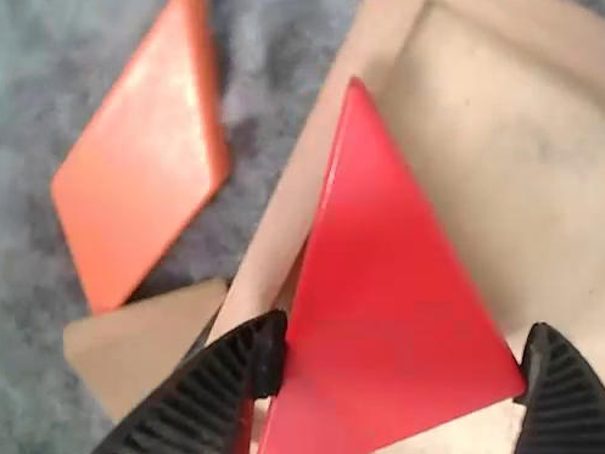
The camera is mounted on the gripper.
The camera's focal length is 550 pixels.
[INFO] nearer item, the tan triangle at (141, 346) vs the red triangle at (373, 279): The red triangle.
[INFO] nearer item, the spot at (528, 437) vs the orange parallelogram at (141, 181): The spot at (528, 437).
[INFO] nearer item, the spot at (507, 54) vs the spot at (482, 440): The spot at (507, 54).
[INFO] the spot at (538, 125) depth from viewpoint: 4 inches.
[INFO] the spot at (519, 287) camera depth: 5 inches.
